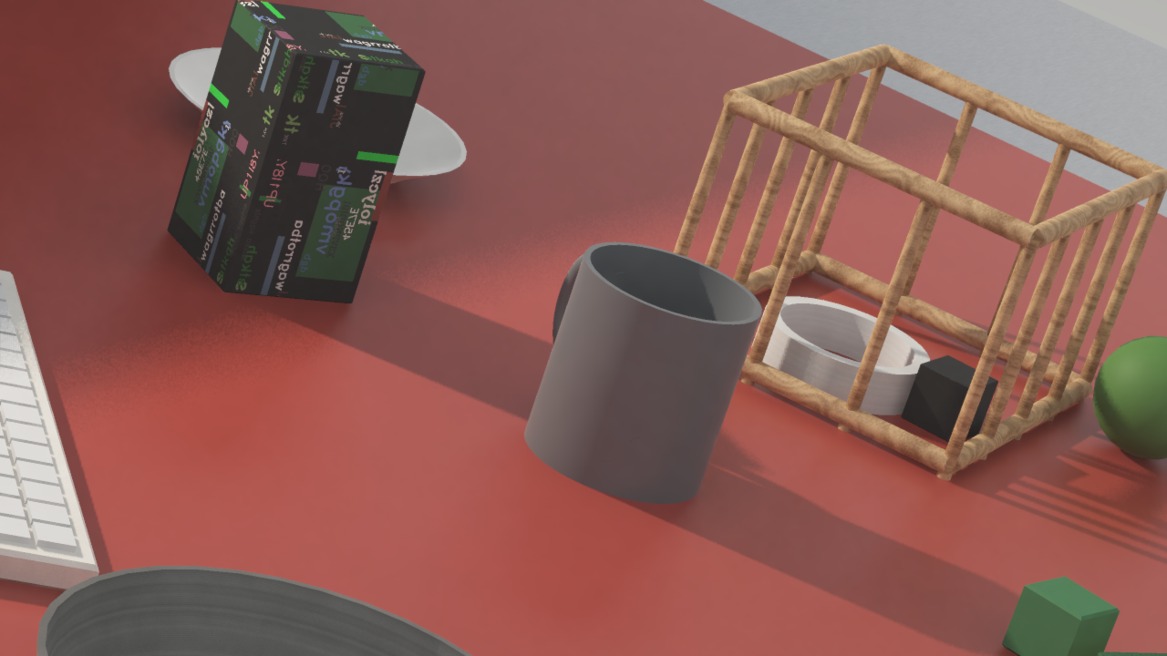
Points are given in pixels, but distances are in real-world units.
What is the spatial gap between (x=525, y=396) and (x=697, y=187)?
0.576ft

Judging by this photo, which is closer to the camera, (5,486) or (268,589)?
(268,589)

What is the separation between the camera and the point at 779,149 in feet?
7.139

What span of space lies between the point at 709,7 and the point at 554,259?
24.58 inches

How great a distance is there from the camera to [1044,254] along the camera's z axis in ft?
8.126

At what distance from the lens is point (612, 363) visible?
1877 mm

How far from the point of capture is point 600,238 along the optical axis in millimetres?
2239

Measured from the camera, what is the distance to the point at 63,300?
1.906 m

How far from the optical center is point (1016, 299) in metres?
2.021

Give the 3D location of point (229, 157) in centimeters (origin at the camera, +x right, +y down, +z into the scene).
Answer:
(-17.4, -8.4, 198.6)

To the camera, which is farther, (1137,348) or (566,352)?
(1137,348)

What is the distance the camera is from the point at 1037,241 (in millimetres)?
2011

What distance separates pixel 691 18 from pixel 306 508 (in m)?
1.020

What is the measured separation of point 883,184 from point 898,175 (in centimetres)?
47.5

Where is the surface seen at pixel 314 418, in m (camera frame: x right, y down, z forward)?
(-0.124, 0.042, 1.868)

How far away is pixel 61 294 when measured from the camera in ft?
6.271

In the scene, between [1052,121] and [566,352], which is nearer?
[566,352]

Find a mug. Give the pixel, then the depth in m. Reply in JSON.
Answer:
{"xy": [640, 371], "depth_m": 1.874}

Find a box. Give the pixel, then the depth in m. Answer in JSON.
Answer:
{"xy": [294, 151], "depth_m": 1.963}
